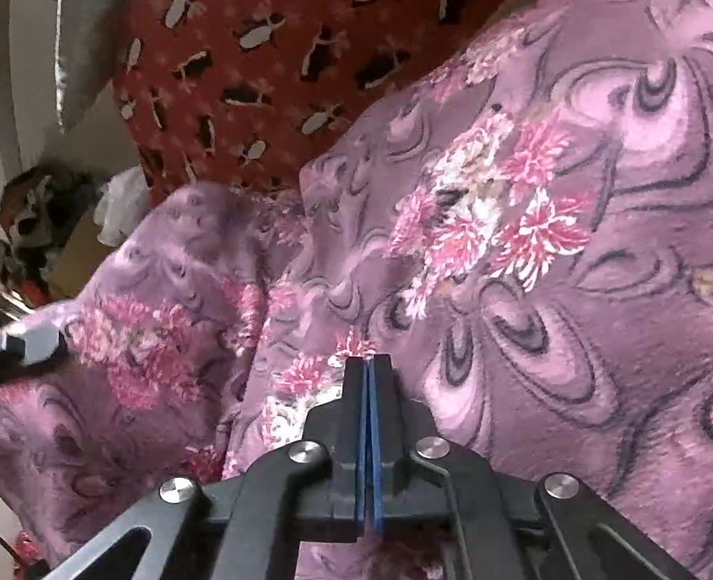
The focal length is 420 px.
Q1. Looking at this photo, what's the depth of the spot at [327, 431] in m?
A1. 0.093 m.

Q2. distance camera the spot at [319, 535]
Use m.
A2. 0.070 m.

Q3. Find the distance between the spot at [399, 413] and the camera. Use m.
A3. 0.097 m.

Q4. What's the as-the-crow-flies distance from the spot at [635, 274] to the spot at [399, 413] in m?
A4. 0.061 m.

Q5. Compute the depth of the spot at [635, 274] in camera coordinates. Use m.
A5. 0.063 m.

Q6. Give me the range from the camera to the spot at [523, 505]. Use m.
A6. 0.065 m.

